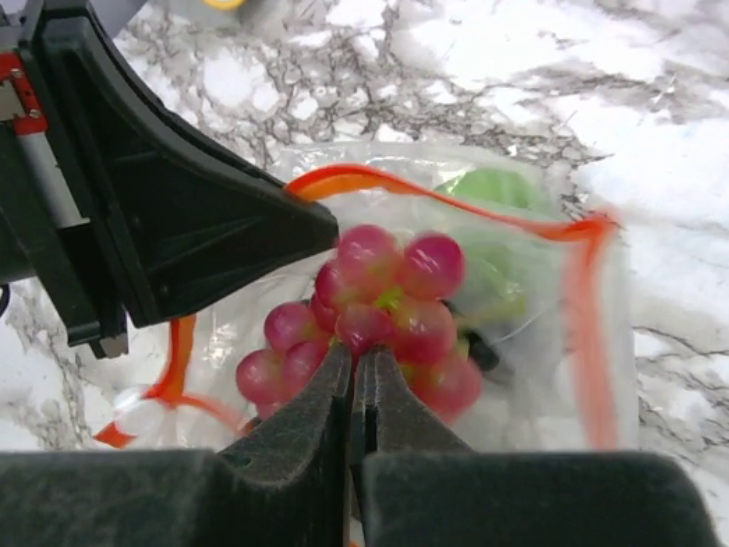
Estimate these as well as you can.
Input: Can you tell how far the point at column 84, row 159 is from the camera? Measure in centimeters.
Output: around 15.7 centimeters
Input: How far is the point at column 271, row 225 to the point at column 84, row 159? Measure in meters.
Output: around 0.071 meters
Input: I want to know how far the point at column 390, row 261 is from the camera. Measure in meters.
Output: around 0.163 meters
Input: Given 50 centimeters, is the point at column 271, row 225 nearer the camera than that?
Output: yes
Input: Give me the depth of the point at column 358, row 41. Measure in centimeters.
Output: around 43.4 centimeters
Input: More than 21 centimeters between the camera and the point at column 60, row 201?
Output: no
